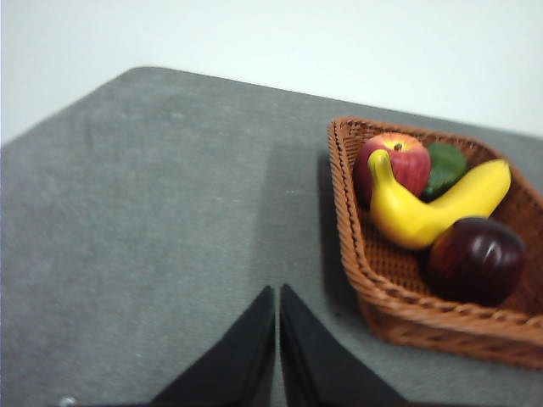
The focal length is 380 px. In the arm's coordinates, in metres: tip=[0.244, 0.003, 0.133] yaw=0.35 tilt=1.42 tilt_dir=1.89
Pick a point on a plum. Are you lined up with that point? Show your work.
Plum: at (477, 259)
Spot straight below the gripper: below the image
Error right in the image ≈ 0.142 m
Error up in the image ≈ 0.113 m
Image right, in the arm's axes = (cos(yaw), sin(yaw)) = (cos(0.35), sin(0.35)) = (0.939, 0.343)
Image up, in the arm's axes = (-sin(yaw), cos(yaw)) = (-0.343, 0.939)
Move = error right · image right + error up · image up = 0.142 · (0.939, 0.343) + 0.113 · (-0.343, 0.939) = (0.095, 0.155) m
New position = tip + move = (0.244, 0.003) + (0.095, 0.155) = (0.339, 0.158) m
Length of the move = √(0.095² + 0.155²) = 0.182 m
Lined up (within 0.02 m)? 0.182 ≥ 0.02, so no
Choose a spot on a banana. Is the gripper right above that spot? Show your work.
Banana: at (424, 211)
Spot straight below the gripper: below the image
Error right in the image ≈ 0.128 m
Error up in the image ≈ 0.172 m
Image right, in the arm's axes = (cos(yaw), sin(yaw)) = (cos(0.35), sin(0.35)) = (0.939, 0.343)
Image up, in the arm's axes = (-sin(yaw), cos(yaw)) = (-0.343, 0.939)
Move = error right · image right + error up · image up = 0.128 · (0.939, 0.343) + 0.172 · (-0.343, 0.939) = (0.061, 0.205) m
New position = tip + move = (0.244, 0.003) + (0.061, 0.205) = (0.305, 0.208) m
Length of the move = √(0.061² + 0.205²) = 0.214 m
Lined up (within 0.02 m)? 0.214 ≥ 0.02, so no
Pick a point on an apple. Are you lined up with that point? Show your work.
Apple: at (399, 161)
Spot straight below the gripper: below the image
Error right in the image ≈ 0.114 m
Error up in the image ≈ 0.222 m
Image right, in the arm's axes = (cos(yaw), sin(yaw)) = (cos(0.35), sin(0.35)) = (0.939, 0.343)
Image up, in the arm's axes = (-sin(yaw), cos(yaw)) = (-0.343, 0.939)
Move = error right · image right + error up · image up = 0.114 · (0.939, 0.343) + 0.222 · (-0.343, 0.939) = (0.031, 0.248) m
New position = tip + move = (0.244, 0.003) + (0.031, 0.248) = (0.275, 0.251) m
Length of the move = √(0.031² + 0.248²) = 0.250 m
Lined up (within 0.02 m)? 0.250 ≥ 0.02, so no
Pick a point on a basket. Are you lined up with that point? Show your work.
Basket: at (381, 288)
Spot straight below the gripper: below the image
Error right in the image ≈ 0.067 m
Error up in the image ≈ 0.072 m
Image right, in the arm's axes = (cos(yaw), sin(yaw)) = (cos(0.35), sin(0.35)) = (0.939, 0.343)
Image up, in the arm's axes = (-sin(yaw), cos(yaw)) = (-0.343, 0.939)
Move = error right · image right + error up · image up = 0.067 · (0.939, 0.343) + 0.072 · (-0.343, 0.939) = (0.038, 0.091) m
New position = tip + move = (0.244, 0.003) + (0.038, 0.091) = (0.282, 0.094) m
Length of the move = √(0.038² + 0.091²) = 0.099 m
Lined up (within 0.02 m)? 0.099 ≥ 0.02, so no
